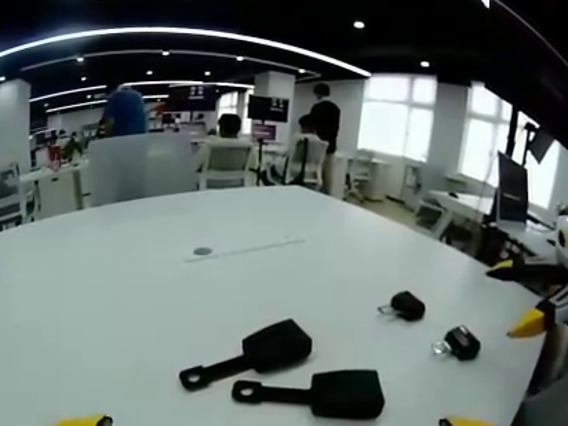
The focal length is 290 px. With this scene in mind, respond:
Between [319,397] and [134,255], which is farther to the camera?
[134,255]

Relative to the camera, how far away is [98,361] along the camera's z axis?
266 mm

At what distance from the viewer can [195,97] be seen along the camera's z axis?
3.08 meters

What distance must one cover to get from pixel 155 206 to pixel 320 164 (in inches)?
94.68

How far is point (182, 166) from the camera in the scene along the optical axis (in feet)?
3.85

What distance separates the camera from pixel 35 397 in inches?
7.35

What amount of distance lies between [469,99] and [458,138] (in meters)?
0.67

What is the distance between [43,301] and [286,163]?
2.73 meters

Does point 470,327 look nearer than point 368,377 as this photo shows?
No

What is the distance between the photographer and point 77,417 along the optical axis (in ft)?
0.61

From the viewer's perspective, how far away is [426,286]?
0.54m

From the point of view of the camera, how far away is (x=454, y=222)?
7.164 feet

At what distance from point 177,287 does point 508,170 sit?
100.0cm

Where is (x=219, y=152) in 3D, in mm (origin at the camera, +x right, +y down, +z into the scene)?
(-553, -552, 2514)

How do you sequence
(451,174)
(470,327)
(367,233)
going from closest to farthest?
(470,327) < (367,233) < (451,174)

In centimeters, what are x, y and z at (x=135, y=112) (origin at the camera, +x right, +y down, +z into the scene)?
(-127.6, -96.8, 227.0)

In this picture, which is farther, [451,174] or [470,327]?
[451,174]

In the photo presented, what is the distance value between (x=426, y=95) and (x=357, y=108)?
1.40 metres

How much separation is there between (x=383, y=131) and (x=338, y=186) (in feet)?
6.13

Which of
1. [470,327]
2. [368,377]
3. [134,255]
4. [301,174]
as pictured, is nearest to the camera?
[368,377]

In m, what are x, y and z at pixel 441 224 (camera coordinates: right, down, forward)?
(1.256, 0.029, 2.100)

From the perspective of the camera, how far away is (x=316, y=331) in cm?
37.3

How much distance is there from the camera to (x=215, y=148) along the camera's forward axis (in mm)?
2488
